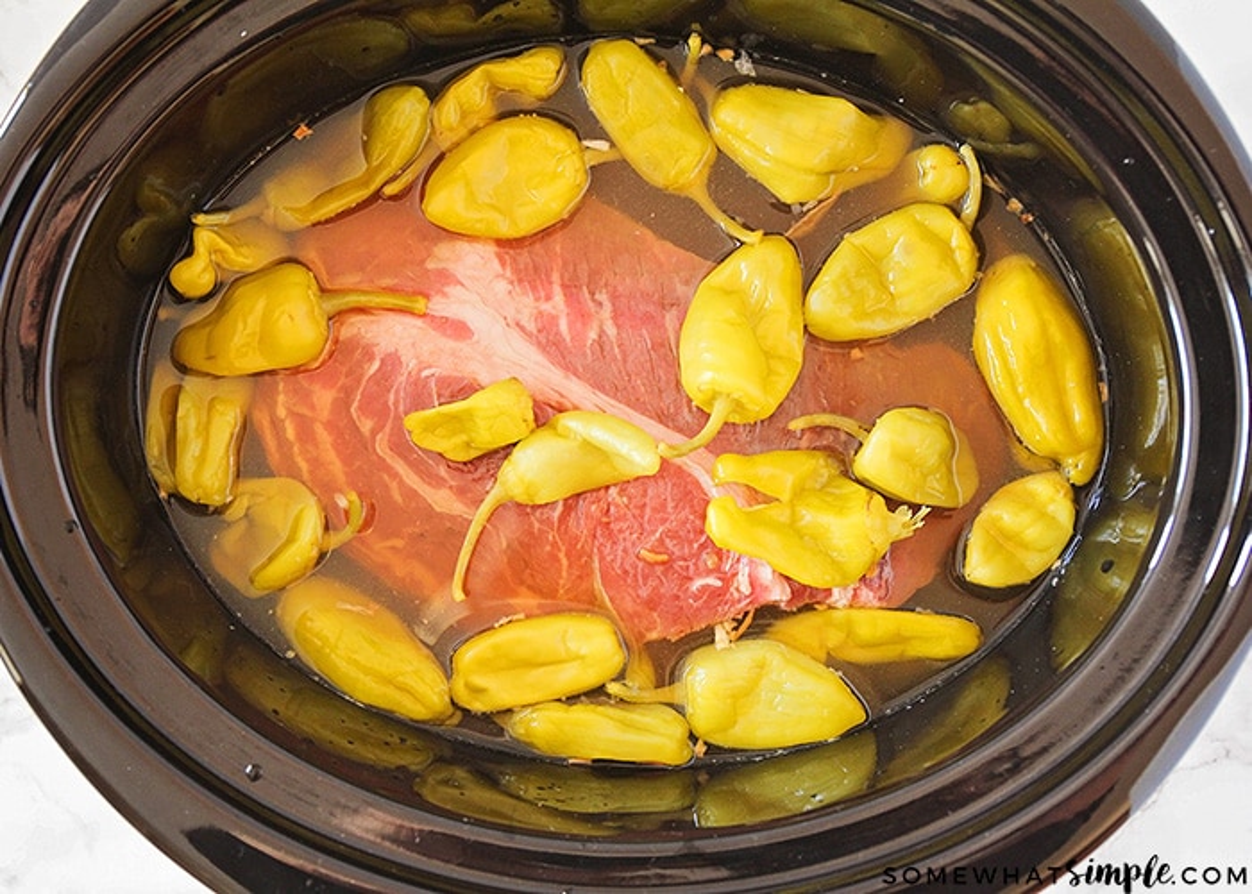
Quick one: is the raw meat seen at (564, 358) under 60 millimeters wide? Write 1 for yes and 0 for no.
0
Let's figure out how wide the pepper sitting on meat seen at (743, 338) is. No need to be exact.
34 millimeters.
Estimate the yellow pepperoncini pepper seen at (272, 322)'s real width, not how big it looks in the image. No need to be exact.
28 millimeters.
How broad is the pale yellow pepper seen at (757, 696)? No need to be exact.
29 millimeters.
Measure the pale yellow pepper seen at (757, 696) for me, longest side. No need to be exact.
69 millimeters.
What is the length of the raw meat seen at (564, 358) at its widest or tallest, whichever is longer? No need to be exact.
196 millimeters.
